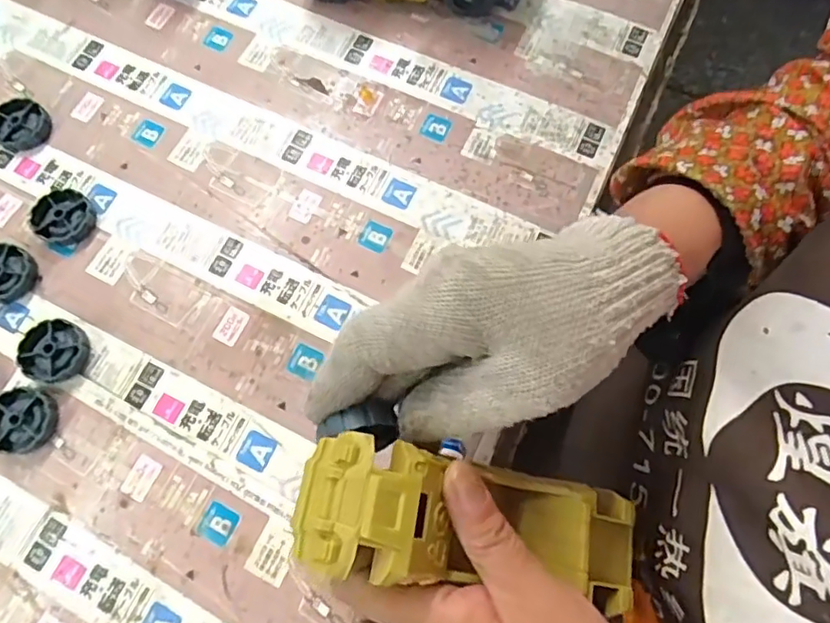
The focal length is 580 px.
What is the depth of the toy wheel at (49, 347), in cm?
36.4
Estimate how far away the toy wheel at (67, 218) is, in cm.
39.6
